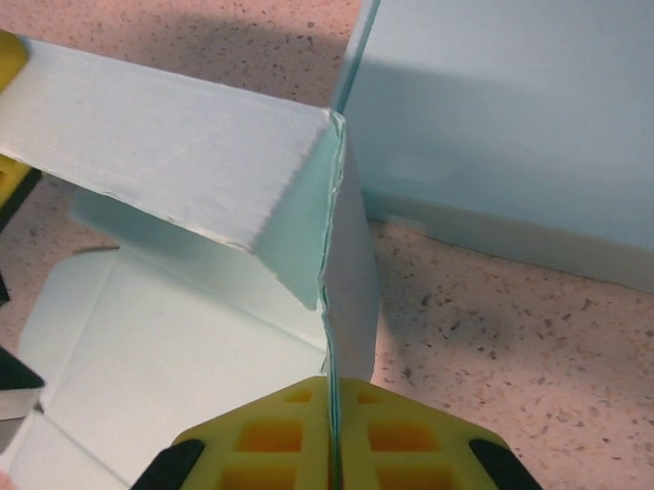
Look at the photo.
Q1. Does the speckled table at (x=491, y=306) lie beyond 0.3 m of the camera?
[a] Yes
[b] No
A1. b

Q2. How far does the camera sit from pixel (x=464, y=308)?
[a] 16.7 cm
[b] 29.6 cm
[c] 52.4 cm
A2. a

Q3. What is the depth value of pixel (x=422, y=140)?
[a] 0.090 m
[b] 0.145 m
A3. b

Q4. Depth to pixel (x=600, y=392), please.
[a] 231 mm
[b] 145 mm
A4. b

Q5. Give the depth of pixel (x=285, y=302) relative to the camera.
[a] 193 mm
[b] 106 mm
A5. a

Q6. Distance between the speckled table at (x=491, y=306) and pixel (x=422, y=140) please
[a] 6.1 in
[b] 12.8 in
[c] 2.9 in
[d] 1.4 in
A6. c

